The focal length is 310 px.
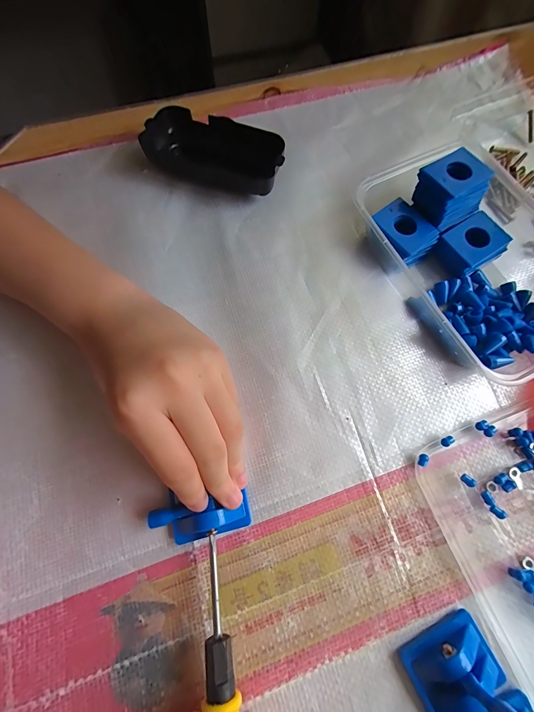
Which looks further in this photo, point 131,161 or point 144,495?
point 131,161

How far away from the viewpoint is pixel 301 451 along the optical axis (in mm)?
195

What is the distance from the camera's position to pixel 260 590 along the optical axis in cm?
17.1

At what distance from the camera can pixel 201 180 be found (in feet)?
0.847

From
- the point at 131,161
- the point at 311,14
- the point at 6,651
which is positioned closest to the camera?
the point at 6,651

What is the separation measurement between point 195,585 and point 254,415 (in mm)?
99

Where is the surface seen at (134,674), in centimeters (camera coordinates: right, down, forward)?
(-6.8, 16.3, 15.7)

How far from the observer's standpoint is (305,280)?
9.14 inches

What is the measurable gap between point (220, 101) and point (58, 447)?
0.329 m

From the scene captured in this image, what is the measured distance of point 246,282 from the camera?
0.763 ft

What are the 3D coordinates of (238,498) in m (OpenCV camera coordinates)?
(-0.016, 0.080, 0.173)

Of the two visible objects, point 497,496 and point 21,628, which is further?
point 497,496

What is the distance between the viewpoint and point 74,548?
175 millimetres

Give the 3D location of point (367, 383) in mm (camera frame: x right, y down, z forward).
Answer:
(68, 19, 210)

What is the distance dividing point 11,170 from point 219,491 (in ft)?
1.044

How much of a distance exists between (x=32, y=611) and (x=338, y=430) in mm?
196

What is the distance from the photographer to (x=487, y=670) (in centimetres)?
15.8

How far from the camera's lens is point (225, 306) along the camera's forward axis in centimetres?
22.7

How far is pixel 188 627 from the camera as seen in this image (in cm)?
16.4

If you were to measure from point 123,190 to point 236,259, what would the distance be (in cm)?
11.4

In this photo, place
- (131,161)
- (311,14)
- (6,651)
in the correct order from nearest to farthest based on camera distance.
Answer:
1. (6,651)
2. (131,161)
3. (311,14)

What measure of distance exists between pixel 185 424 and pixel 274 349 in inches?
3.75

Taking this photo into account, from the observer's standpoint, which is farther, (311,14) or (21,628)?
(311,14)
